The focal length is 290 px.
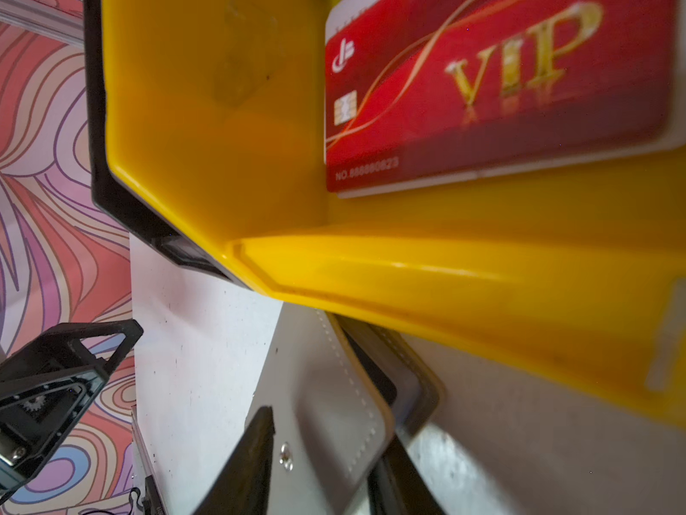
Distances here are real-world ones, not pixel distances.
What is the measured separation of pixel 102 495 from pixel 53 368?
0.61 m

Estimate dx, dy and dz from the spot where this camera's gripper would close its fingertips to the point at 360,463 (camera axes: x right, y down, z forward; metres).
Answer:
(0.013, 0.000, -0.019)

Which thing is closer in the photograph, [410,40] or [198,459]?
[410,40]

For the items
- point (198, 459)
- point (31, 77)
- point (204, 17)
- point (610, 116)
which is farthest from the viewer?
point (31, 77)

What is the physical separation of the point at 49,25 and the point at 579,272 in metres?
0.81

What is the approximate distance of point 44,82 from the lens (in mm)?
477

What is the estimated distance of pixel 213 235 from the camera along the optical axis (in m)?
0.09

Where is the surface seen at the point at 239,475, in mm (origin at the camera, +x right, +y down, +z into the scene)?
(-24, 46, 64)

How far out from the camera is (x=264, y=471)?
80 millimetres

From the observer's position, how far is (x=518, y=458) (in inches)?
3.24

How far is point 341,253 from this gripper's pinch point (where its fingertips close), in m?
0.06

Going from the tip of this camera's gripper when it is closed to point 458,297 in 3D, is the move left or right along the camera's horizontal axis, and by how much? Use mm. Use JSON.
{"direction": "right", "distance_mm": 28}

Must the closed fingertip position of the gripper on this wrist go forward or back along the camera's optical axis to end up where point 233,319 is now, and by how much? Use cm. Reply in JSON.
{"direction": "forward", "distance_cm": 11.4}

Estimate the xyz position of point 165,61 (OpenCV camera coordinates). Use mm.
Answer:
(-49, -50, 75)

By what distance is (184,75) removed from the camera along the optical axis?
0.08m

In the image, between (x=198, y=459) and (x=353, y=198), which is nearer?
(x=353, y=198)

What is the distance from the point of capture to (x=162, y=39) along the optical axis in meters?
0.07

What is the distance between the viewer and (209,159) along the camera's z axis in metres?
0.08

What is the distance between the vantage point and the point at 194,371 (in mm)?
281

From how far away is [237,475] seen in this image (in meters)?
0.06

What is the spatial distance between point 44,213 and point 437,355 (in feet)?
2.34

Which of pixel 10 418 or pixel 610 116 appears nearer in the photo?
pixel 610 116

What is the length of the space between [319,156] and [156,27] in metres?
0.06

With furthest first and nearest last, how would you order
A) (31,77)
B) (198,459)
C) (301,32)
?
1. (31,77)
2. (198,459)
3. (301,32)

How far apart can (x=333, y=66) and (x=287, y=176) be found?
0.136 feet

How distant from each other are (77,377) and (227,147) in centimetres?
21.4

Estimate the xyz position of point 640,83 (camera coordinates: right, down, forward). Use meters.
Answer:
(0.052, -0.029, 0.055)
